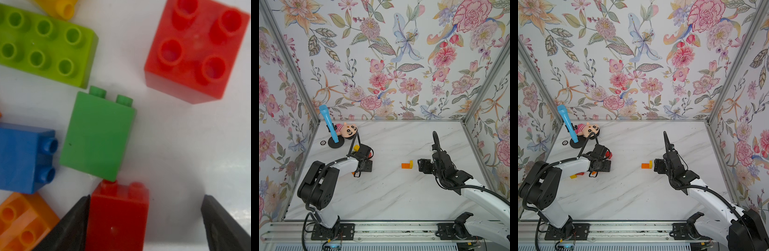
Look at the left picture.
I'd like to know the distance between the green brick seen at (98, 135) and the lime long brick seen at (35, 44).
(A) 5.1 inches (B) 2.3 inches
B

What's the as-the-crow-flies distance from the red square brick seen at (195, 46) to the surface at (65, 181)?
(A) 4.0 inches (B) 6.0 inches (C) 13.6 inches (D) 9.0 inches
A

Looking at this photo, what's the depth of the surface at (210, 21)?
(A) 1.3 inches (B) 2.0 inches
B

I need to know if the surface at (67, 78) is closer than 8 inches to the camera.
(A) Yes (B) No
A

